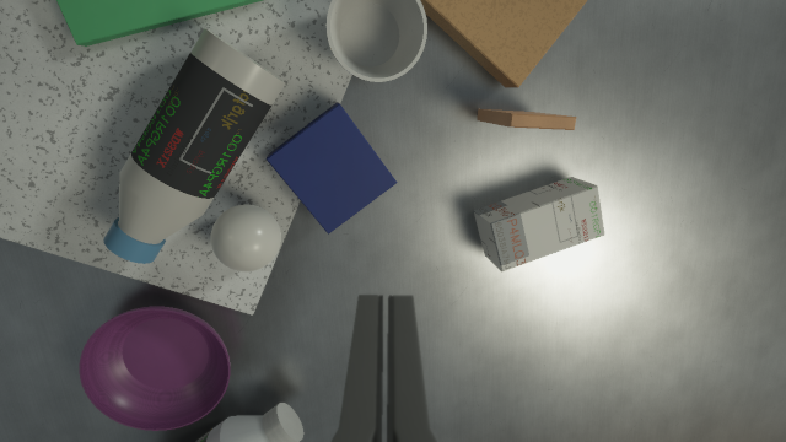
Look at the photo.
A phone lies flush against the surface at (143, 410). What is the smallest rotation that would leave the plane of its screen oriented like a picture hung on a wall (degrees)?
39
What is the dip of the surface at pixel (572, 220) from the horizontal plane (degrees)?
0
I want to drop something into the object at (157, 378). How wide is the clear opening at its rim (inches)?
4
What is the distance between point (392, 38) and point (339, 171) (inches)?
4
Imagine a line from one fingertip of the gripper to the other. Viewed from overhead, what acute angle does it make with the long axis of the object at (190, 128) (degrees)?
56
